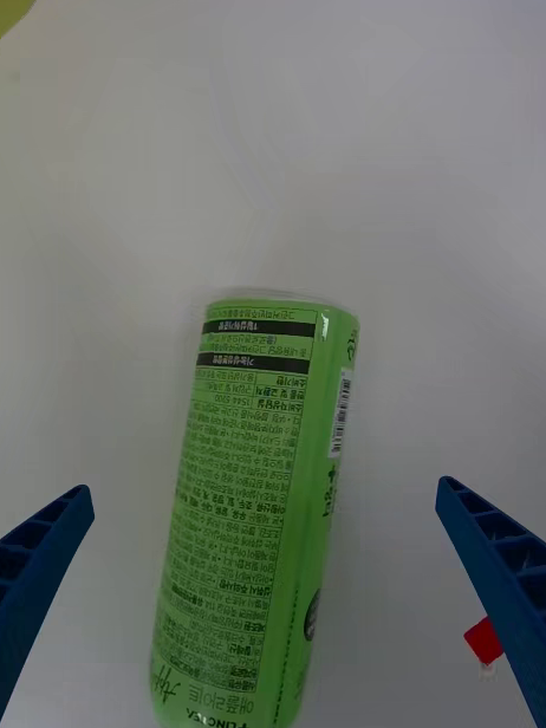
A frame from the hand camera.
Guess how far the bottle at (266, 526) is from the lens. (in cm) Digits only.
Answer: 15.8
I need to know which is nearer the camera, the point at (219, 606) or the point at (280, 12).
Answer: point at (219, 606)
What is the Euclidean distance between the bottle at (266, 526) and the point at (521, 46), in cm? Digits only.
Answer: 26.7
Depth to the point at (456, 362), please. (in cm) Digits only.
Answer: 21.6
